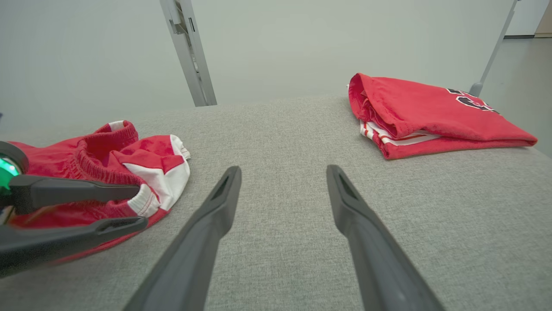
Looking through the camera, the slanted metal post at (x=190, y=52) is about 649 millimeters away.
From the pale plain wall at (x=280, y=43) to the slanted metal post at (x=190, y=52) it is 279 millimeters.
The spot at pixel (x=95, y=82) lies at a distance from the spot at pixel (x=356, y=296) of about 906 millimeters.
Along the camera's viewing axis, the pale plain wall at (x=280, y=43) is 641 millimeters out.
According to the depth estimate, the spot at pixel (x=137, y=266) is 169 millimeters from the camera.
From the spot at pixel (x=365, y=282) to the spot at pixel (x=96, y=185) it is 206 millimeters.
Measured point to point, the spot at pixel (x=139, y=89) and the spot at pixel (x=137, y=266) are 709 millimeters apart.
